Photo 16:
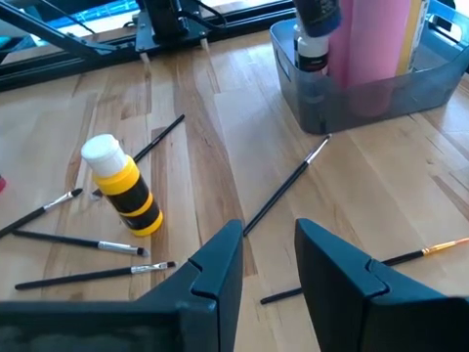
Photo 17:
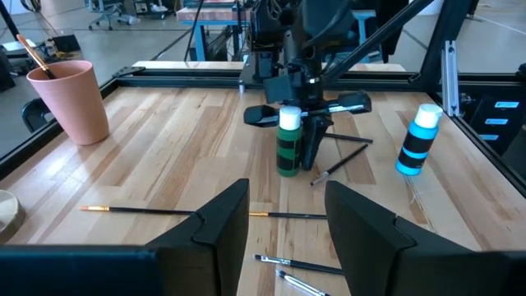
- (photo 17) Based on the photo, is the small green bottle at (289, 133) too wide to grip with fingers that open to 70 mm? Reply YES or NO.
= NO
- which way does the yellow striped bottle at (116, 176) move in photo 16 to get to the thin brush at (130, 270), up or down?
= down
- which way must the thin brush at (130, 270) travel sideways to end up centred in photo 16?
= right
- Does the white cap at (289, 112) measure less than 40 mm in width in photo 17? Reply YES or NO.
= YES
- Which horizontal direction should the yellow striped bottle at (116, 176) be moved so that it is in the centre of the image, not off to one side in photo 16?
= right
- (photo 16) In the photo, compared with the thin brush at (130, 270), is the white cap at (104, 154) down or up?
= up
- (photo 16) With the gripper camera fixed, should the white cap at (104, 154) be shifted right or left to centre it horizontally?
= right
